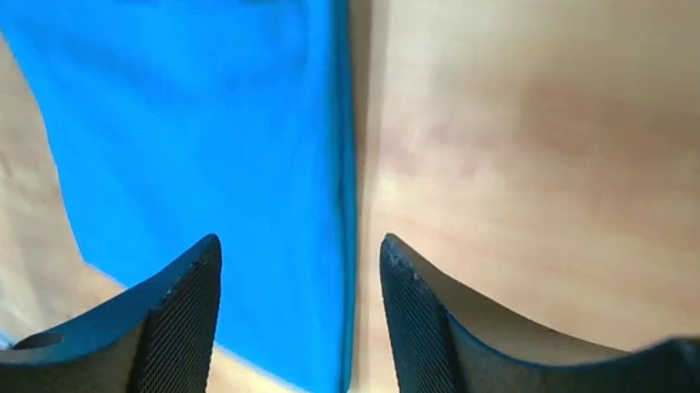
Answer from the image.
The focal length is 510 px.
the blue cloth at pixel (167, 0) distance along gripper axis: 10.9 centimeters.
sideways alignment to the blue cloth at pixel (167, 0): Left by 5.6 centimeters.
